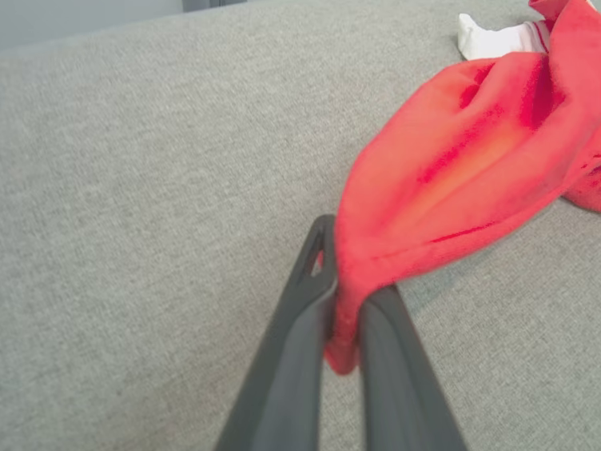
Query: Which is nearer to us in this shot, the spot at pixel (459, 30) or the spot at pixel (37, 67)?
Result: The spot at pixel (37, 67).
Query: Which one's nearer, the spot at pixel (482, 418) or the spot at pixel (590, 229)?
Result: The spot at pixel (482, 418).
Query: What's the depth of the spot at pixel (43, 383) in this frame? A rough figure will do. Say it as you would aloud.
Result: Sixteen centimetres.
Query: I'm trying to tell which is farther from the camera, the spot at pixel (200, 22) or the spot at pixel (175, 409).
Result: The spot at pixel (200, 22).
